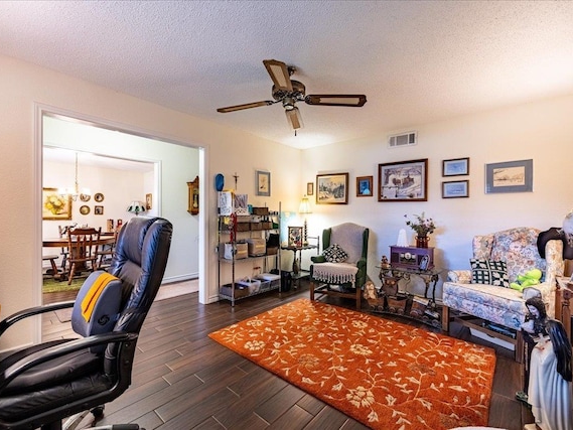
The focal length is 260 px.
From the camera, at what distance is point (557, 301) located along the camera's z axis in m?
2.21

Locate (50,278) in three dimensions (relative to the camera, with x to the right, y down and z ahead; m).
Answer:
(-4.51, 1.21, 4.99)

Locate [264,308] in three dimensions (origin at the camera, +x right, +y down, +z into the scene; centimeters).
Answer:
(-29, 123, 346)

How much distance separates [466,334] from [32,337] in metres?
4.20

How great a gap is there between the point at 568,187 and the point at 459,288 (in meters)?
1.66

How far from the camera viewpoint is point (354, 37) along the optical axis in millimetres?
1933

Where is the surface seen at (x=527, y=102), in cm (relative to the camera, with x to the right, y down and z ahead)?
(273, -128, 303)

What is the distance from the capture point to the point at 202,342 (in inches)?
99.5

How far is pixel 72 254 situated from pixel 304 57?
514 centimetres

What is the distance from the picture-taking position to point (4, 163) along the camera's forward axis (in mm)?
2175

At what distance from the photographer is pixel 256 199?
14.4 ft

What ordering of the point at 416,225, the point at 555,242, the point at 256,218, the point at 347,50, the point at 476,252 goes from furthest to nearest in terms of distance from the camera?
the point at 256,218 → the point at 416,225 → the point at 476,252 → the point at 555,242 → the point at 347,50

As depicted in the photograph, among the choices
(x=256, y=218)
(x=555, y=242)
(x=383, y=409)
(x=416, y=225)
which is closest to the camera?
(x=383, y=409)

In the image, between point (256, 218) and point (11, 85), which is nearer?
point (11, 85)

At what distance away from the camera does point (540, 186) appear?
3020 millimetres

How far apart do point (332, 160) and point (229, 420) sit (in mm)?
4063

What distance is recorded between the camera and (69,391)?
3.69 ft

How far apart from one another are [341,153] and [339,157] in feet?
0.25

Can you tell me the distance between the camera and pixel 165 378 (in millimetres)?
1982

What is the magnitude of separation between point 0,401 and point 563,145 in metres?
4.75

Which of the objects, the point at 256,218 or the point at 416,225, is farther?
the point at 256,218

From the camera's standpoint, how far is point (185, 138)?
3.40 m

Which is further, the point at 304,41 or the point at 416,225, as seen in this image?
the point at 416,225
